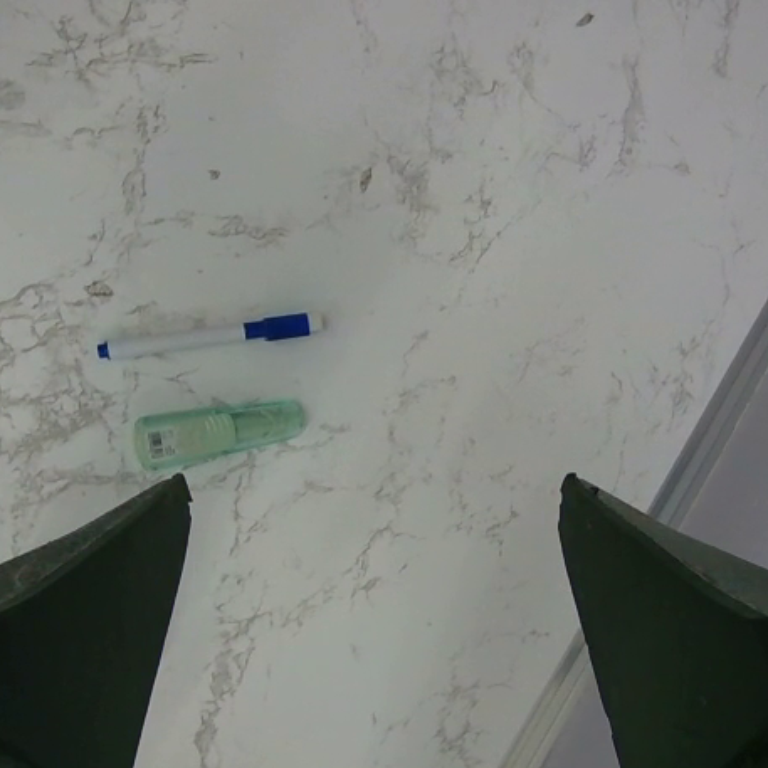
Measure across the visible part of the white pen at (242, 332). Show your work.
Physical size ≈ 11.3 cm
Edge pixels: (98, 352), (321, 322)
Size in pixels = √((321 - 98)² + (352 - 322)²) = 225 px
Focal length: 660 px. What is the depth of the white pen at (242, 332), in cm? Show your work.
Distance = focal length × physical size / size in pixels = 660 × 11.3 / 225 = 33.1 cm
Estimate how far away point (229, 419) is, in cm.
33.4
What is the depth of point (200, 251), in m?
0.335
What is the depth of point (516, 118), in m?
0.385
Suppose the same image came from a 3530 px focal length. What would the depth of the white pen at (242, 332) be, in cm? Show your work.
Distance = focal length × physical size / size in pixels = 3530 × 11.3 / 225 = 177.3 cm
